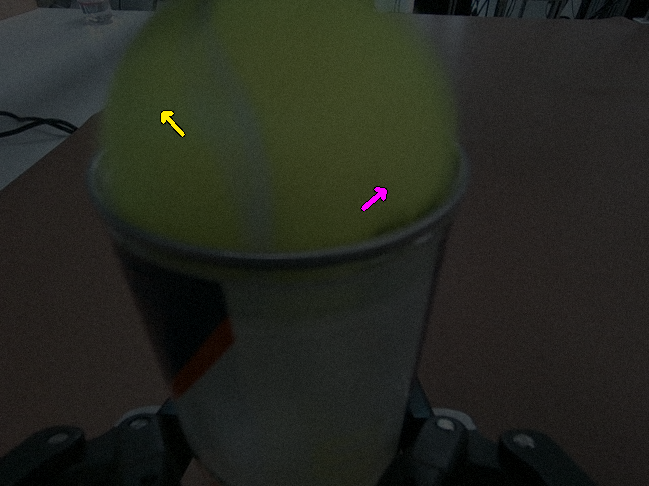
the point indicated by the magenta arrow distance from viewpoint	8 centimeters
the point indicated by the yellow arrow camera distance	8 centimeters
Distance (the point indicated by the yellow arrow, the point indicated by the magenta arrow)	5 centimeters
